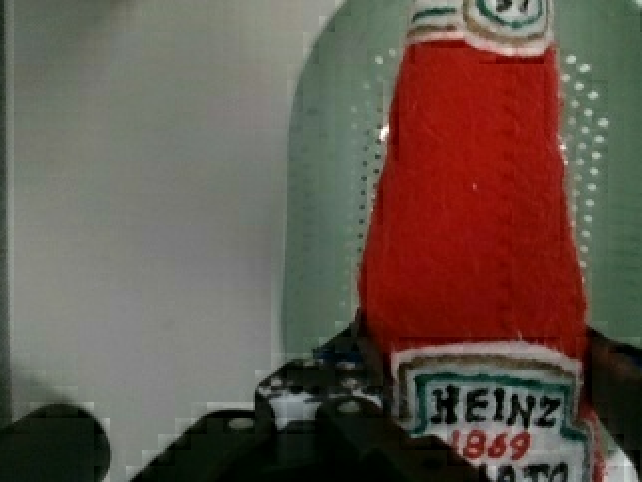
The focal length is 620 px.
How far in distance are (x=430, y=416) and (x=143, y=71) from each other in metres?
0.253

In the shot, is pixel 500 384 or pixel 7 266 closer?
pixel 500 384

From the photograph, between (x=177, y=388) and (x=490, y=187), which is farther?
(x=177, y=388)

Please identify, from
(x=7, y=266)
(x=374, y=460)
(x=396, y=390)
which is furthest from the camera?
(x=7, y=266)

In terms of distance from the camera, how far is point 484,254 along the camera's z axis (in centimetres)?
14.8

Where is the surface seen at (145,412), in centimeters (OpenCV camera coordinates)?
(-8.7, 8.5, 31.3)

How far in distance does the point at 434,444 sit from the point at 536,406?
0.065 meters

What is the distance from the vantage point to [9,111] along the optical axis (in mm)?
319

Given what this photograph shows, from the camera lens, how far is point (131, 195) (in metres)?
0.322

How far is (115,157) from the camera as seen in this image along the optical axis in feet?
1.061

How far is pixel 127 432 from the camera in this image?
0.311 m

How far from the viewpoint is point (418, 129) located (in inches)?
6.00

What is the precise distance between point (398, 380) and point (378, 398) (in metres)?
0.029

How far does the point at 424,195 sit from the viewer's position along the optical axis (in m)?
0.151

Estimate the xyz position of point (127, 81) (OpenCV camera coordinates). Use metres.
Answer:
(-0.100, -0.083, 0.326)

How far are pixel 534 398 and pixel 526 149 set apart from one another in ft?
0.197

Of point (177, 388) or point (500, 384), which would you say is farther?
point (177, 388)

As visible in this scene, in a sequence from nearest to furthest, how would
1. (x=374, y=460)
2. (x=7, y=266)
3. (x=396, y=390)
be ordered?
(x=374, y=460)
(x=396, y=390)
(x=7, y=266)

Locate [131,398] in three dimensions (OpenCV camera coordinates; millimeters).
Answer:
(-94, 78, 313)

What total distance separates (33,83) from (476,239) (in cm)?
26.5

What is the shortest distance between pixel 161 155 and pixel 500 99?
21.4cm

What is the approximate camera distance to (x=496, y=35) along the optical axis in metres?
0.155

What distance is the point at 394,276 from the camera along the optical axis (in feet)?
0.492
